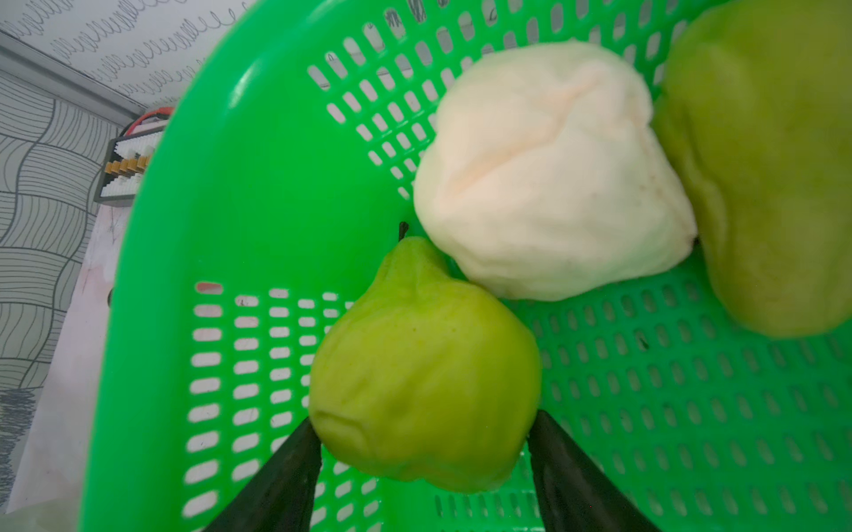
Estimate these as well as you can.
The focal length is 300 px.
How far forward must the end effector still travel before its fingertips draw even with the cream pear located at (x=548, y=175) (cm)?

1.0 cm.

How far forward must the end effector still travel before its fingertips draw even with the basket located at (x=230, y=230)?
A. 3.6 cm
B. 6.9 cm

A

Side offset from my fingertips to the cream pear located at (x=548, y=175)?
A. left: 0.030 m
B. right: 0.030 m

B

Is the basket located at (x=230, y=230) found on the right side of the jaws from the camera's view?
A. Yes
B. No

B

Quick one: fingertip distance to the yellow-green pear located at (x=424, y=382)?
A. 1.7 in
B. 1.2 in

B

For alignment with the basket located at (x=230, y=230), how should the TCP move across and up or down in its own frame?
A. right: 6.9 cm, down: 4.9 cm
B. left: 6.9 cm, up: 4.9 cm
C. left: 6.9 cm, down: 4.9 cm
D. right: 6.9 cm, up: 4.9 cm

B

